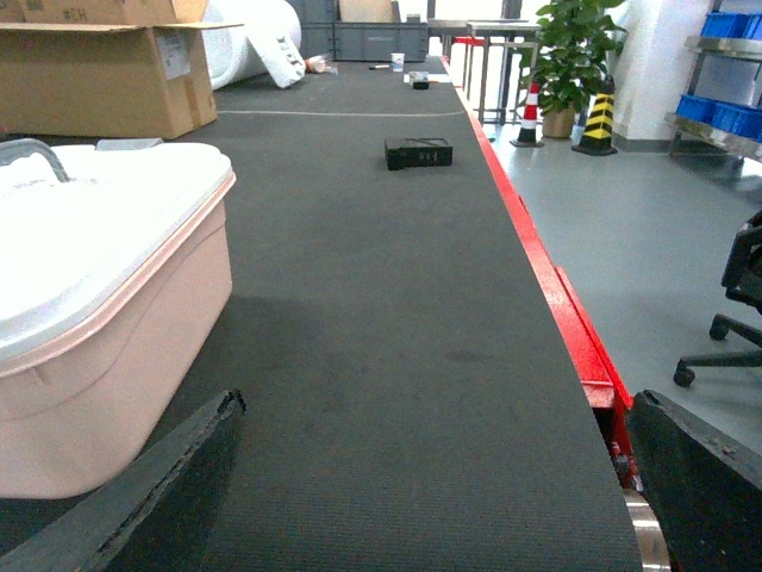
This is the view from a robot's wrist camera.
What is the depth gap between the gripper fingertips and the box at (106,310), along the approach direction only? Measure in centimeters. No need to be exact. Digits only.
14
Check: the box at (106,310) lies to the left of the end effector? (yes/no)
yes
